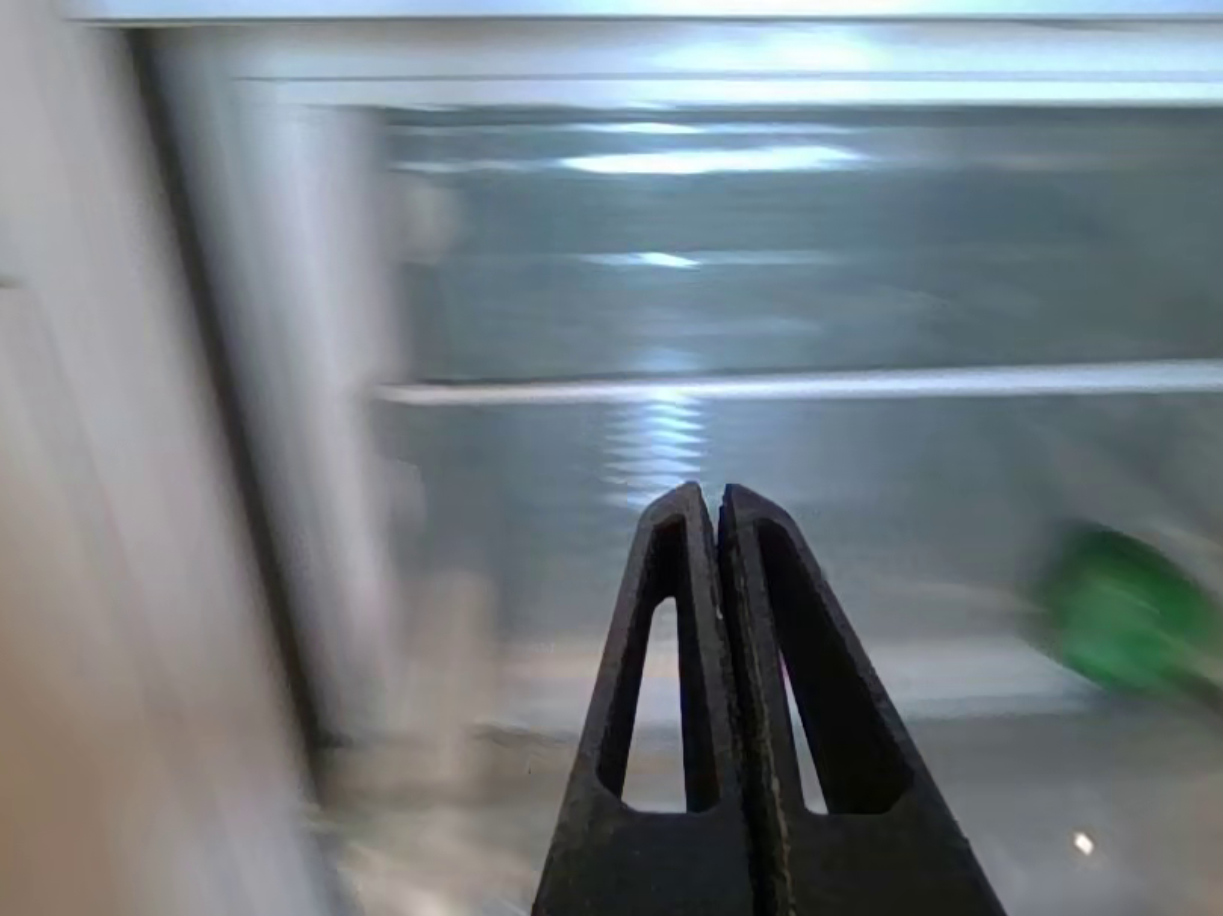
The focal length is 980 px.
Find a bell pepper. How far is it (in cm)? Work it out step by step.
Pixel: (1125, 618)
Opposite edges: (1091, 683), (1164, 555)
Size in the image = √((1164 − 1091)² + (683 − 555)²) = 147 px
Actual size ≈ 8.0 cm
Distance from the camera = focal length × actual size / size in the image = 980 × 8.0 / 147 = 53.3 cm
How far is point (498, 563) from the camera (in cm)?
56.6
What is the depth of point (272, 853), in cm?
64.2
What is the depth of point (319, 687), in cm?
55.1
